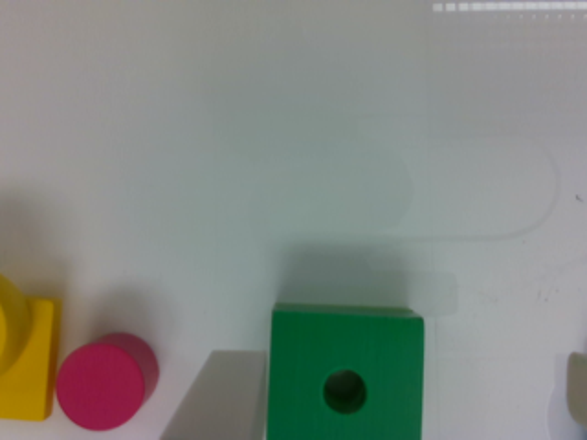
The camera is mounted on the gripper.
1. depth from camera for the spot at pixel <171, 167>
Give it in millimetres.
247 mm
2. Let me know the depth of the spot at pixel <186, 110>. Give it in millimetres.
248 mm
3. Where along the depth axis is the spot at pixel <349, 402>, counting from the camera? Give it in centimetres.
22.9 cm
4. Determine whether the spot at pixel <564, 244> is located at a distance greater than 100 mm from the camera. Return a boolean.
true
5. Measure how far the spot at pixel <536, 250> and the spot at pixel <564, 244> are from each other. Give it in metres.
0.012 m
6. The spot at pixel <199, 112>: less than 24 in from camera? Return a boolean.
true
